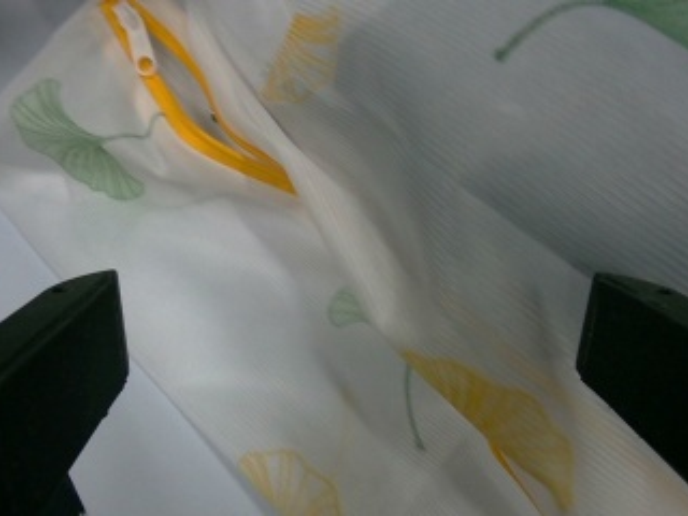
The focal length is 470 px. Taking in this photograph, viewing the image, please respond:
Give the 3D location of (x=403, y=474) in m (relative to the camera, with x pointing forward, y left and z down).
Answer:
(0.149, -0.018, 0.068)

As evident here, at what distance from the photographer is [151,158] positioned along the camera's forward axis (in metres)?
0.179

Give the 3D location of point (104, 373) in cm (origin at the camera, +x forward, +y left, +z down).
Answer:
(7.5, 4.0, 1.9)

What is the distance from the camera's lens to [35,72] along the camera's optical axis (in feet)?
0.630

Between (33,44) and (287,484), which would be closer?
(287,484)

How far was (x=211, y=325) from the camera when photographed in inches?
6.37

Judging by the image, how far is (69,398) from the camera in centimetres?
6.5

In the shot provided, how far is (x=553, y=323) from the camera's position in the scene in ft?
0.339

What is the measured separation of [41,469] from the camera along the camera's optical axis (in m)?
0.058

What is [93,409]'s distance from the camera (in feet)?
0.234

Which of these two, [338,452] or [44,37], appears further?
[44,37]

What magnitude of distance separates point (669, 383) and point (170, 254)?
0.149 meters

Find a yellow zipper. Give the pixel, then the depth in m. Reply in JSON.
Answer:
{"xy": [201, 130], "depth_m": 0.169}

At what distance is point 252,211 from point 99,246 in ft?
0.197

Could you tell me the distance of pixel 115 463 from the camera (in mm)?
151

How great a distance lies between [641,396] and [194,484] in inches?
5.10

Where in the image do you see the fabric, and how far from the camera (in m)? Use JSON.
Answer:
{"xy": [308, 280], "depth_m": 0.165}

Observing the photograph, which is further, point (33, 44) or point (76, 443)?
point (33, 44)

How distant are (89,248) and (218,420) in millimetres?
82
